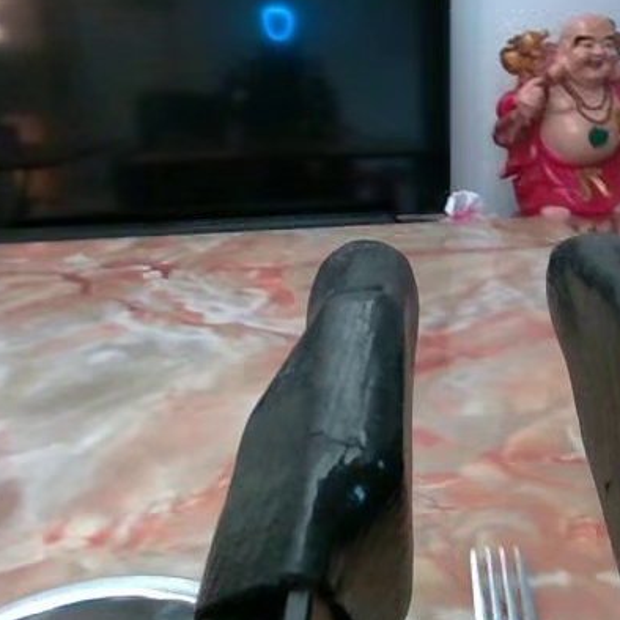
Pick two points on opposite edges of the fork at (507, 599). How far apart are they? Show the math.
True size ~ 2.4 cm
Edges: (474, 603), (532, 597)
Size in pixels = sqrt((532 - 474)**2 + (603 - 597)**2) = 58 px
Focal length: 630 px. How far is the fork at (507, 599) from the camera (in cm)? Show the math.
Distance from the camera = focal length * true size / size in pixels = 630 * 2.4 / 58 = 26.1 cm
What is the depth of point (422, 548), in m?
0.285
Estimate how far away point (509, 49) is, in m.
1.227
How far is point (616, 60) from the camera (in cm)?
120.2
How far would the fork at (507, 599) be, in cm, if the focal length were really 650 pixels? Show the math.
Distance from the camera = focal length * true size / size in pixels = 650 * 2.4 / 58 = 26.9 cm
